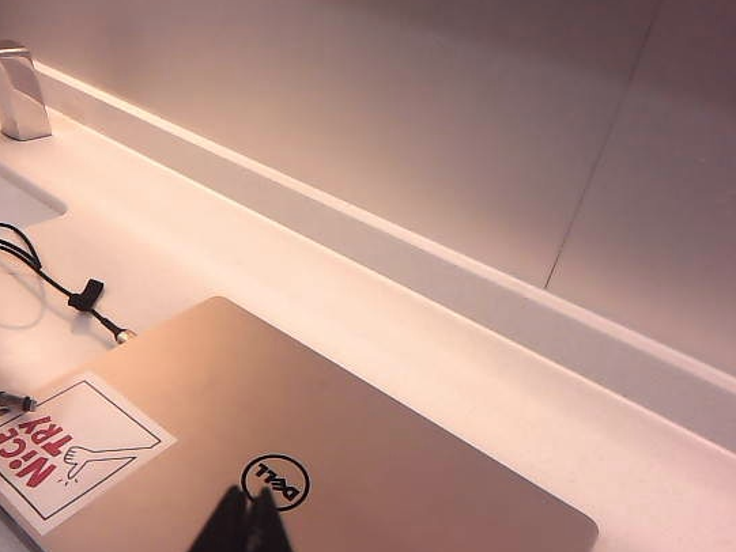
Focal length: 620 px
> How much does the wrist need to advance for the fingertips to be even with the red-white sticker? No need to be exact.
approx. 7 inches
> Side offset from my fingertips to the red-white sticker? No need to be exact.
left by 6 inches
